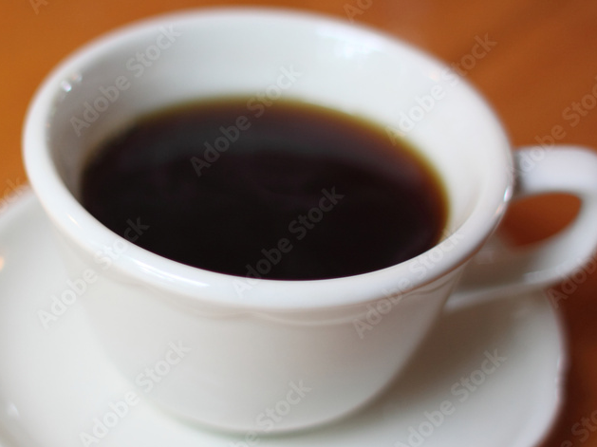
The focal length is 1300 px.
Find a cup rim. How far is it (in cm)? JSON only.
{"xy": [227, 284], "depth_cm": 23.5}
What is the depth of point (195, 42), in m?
0.304
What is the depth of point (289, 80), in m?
0.311
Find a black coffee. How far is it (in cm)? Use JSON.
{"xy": [266, 192], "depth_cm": 29.1}
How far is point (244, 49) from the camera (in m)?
0.308
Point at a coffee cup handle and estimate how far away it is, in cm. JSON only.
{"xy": [555, 248], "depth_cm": 27.6}
